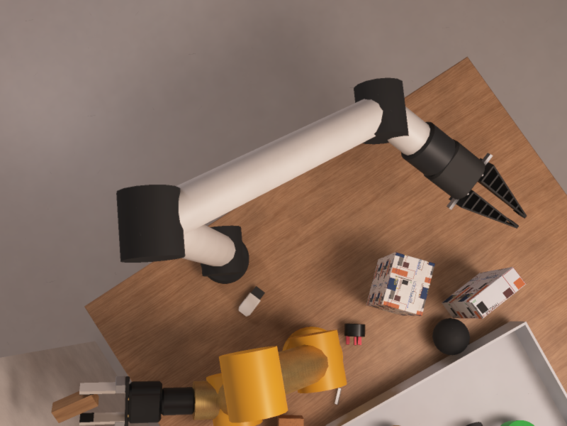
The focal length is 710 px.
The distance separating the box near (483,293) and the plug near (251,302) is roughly 1.4 feet.
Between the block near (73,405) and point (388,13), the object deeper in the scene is point (388,13).
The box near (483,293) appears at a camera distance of 3.9 feet.
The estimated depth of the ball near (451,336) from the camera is 4.2 feet.
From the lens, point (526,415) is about 4.3 feet away.
